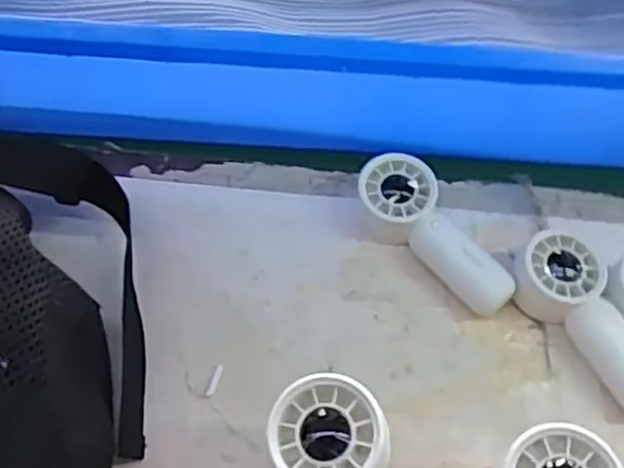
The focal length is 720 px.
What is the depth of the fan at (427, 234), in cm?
42.7
